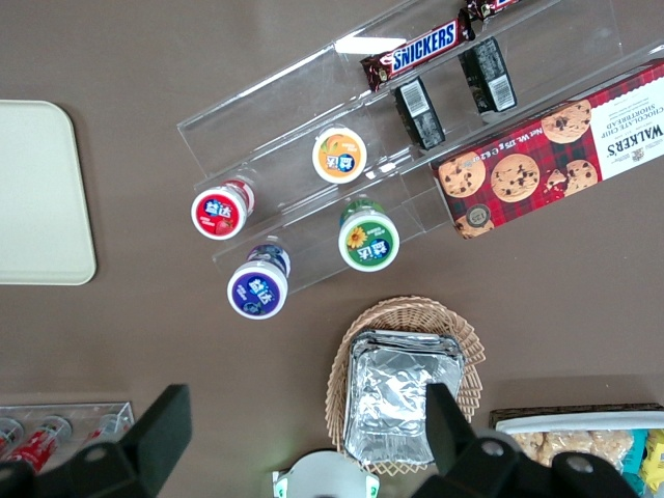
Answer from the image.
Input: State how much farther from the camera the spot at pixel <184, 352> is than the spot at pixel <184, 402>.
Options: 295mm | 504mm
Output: 504mm
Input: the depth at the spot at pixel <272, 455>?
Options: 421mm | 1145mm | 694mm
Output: 694mm
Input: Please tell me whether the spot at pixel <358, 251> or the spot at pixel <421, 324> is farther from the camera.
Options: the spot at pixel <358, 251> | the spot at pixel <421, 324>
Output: the spot at pixel <421, 324>
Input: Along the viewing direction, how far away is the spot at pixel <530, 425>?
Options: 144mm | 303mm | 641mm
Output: 641mm
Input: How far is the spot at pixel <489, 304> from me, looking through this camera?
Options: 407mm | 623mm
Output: 623mm
